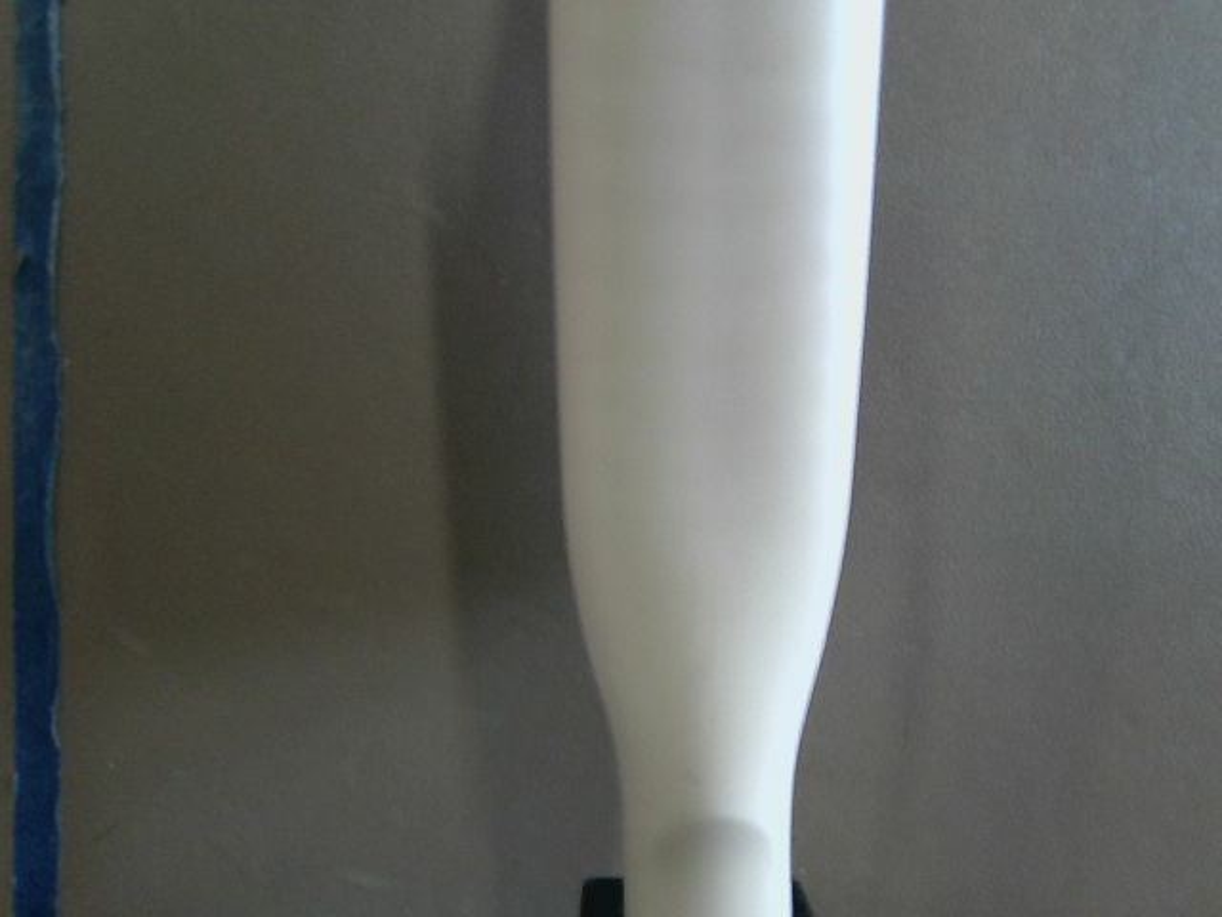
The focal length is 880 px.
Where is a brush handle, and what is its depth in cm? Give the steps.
Position in the image: (715, 119)
Edges: (564, 458), (852, 458)
Span in pixels = 852 − 564 = 288 px
True span ≈ 3.9 cm
Distance from the camera = focal length × true span / span in pixels = 880 × 3.9 / 288 = 11.9 cm
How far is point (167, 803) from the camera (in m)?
0.19
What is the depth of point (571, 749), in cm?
19.2
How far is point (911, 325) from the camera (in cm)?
18.3
